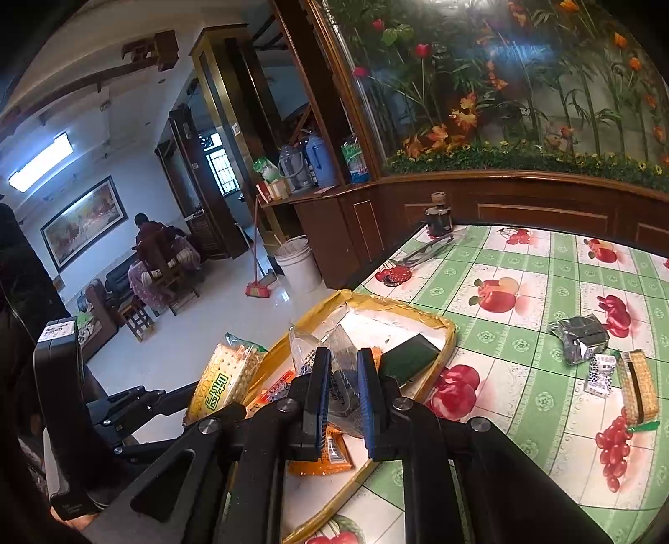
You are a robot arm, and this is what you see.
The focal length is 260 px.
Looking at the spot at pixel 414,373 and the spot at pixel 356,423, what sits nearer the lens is the spot at pixel 356,423.
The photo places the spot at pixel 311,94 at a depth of 47.0 inches.
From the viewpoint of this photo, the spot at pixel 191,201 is 154.7 inches away.
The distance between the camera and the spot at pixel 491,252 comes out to 16.6 inches.
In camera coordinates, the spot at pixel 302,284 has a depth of 79.1 inches.
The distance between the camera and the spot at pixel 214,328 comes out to 81.8 inches.
